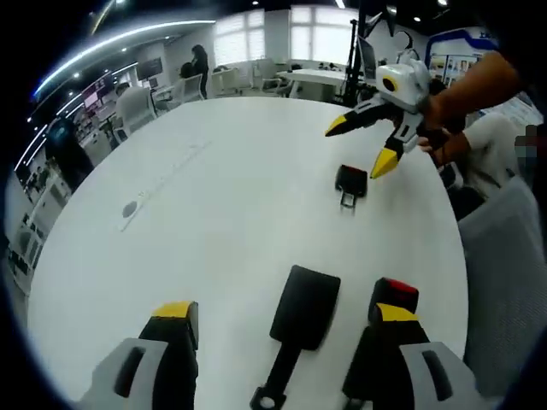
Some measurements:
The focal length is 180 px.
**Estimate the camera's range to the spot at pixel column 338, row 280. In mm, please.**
164 millimetres

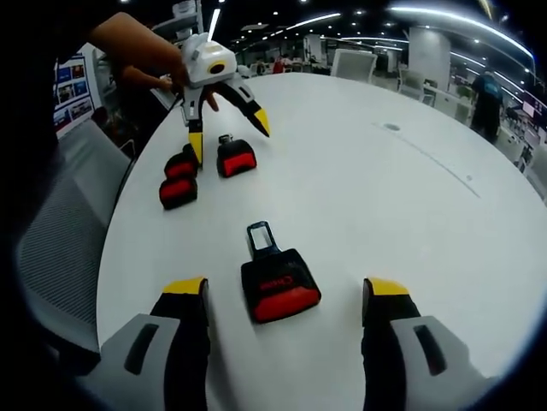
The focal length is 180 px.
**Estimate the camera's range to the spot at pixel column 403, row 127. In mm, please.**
359 millimetres

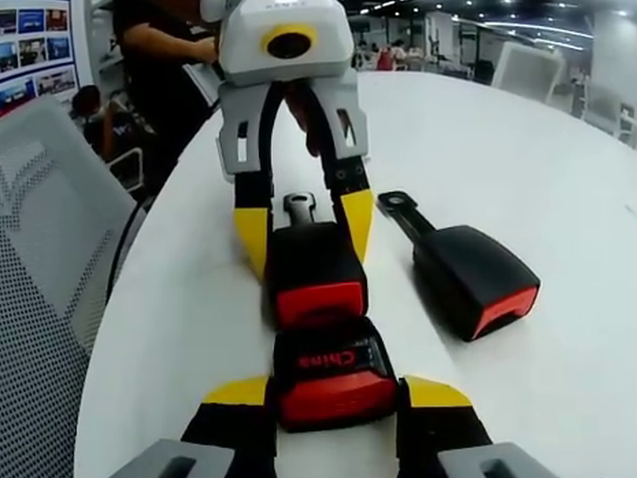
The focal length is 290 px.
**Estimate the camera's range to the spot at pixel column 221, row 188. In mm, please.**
332 millimetres

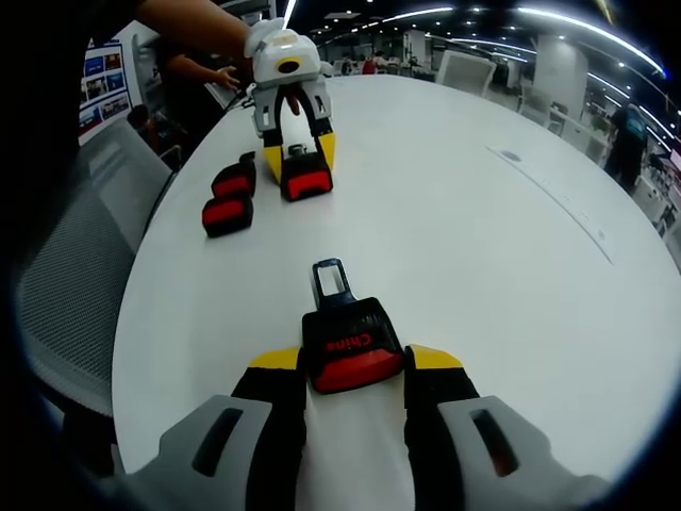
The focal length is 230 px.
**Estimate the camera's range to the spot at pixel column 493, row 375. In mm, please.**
104 millimetres

